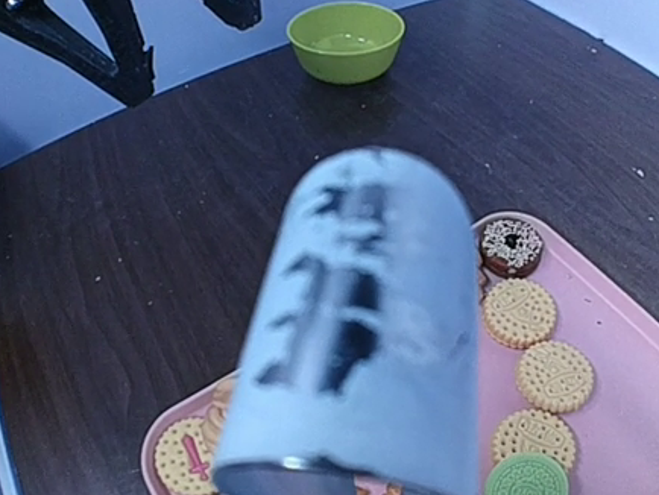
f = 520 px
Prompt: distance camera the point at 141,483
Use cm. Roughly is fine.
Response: 26

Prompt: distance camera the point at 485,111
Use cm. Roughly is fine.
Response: 45

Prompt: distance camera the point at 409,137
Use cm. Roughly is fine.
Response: 43

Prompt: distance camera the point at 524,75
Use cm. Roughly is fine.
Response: 49

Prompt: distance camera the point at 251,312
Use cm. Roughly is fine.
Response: 33

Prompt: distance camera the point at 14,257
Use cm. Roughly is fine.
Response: 38

